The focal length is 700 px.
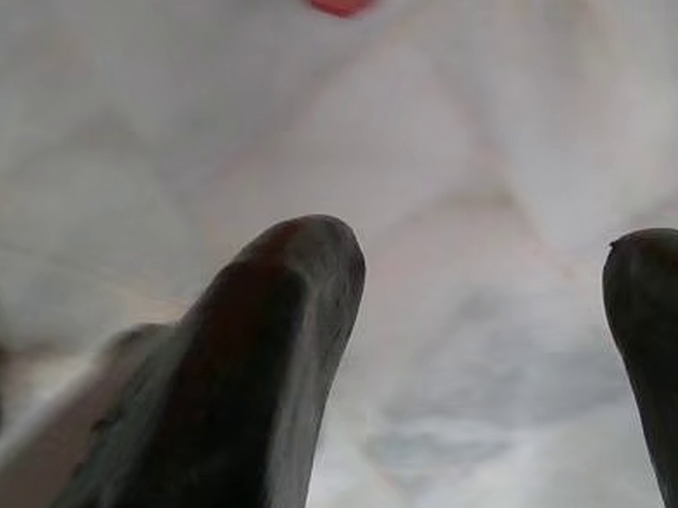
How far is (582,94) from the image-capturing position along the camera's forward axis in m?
0.593

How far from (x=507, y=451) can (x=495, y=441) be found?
14 mm

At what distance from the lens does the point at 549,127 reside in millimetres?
592

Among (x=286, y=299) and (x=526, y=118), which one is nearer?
(x=286, y=299)

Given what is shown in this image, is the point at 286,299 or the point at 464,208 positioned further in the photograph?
the point at 464,208

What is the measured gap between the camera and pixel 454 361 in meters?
0.620

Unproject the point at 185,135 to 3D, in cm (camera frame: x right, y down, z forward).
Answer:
(-13.4, -10.5, 62.8)

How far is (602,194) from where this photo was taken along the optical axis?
593mm

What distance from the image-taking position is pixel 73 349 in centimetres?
65.1

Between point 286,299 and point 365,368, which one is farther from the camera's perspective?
point 365,368

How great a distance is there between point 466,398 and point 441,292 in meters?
0.098

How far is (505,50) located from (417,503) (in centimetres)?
41.6

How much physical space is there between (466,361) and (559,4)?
13.19 inches

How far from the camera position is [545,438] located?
0.615 metres

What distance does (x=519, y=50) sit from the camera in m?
0.604

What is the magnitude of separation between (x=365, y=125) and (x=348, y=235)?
0.522 meters

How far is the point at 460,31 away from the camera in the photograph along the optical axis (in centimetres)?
60.7

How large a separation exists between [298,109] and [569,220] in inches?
10.28

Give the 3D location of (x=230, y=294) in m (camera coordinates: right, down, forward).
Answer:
(-0.011, 0.004, 0.072)

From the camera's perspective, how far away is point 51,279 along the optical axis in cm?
64.6

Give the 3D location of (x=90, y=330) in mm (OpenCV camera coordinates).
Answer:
(-217, 68, 648)
